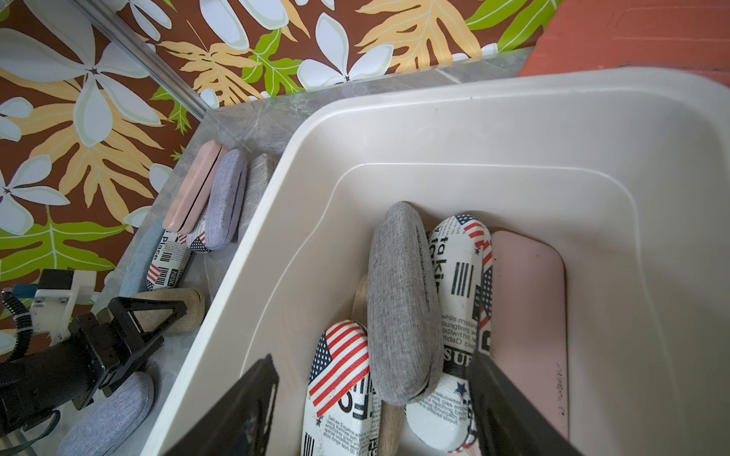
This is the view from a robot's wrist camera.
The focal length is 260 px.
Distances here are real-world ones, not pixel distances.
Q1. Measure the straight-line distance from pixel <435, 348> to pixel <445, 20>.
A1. 44.7 centimetres

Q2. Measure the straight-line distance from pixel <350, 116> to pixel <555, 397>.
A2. 24.1 centimetres

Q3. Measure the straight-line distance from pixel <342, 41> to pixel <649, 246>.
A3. 50.7 centimetres

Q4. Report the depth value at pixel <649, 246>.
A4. 12.5 centimetres

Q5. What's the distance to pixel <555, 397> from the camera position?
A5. 18.4 centimetres

